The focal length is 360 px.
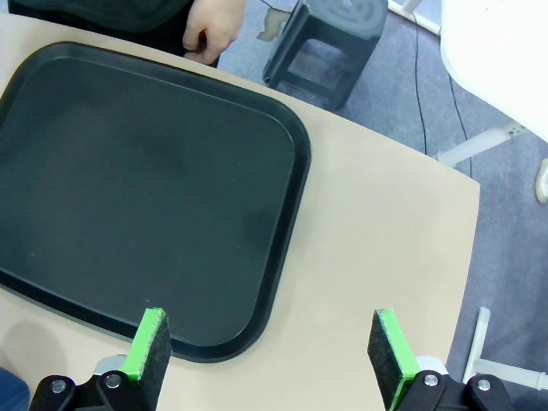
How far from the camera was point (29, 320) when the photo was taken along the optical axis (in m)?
0.29

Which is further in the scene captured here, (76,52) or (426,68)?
(426,68)

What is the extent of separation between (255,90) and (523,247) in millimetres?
1649

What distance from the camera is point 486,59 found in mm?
473

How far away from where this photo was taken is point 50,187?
312 millimetres

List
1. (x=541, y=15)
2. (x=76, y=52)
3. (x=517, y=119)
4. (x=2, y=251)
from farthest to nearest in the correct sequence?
(x=541, y=15) → (x=517, y=119) → (x=76, y=52) → (x=2, y=251)

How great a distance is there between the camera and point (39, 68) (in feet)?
1.07

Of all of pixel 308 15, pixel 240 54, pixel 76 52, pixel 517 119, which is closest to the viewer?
pixel 76 52

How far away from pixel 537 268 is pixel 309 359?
1692mm

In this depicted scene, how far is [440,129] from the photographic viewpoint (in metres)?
1.44

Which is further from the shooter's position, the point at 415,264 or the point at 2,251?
the point at 415,264

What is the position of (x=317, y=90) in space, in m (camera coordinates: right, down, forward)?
(0.156, -0.413, 1.243)

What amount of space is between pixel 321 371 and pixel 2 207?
0.37m

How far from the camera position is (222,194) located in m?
0.35

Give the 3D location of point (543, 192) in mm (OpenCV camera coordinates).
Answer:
(1381, -71, 1486)

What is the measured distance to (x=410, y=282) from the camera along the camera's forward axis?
375 mm

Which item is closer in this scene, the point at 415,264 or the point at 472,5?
the point at 415,264

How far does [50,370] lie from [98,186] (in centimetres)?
19.3

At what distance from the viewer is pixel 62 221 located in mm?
309

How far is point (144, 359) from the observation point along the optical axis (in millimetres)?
99

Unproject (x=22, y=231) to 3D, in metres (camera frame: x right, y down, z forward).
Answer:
(-0.251, 0.026, 0.298)

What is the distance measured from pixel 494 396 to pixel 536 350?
1913mm

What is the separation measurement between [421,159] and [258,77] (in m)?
1.02
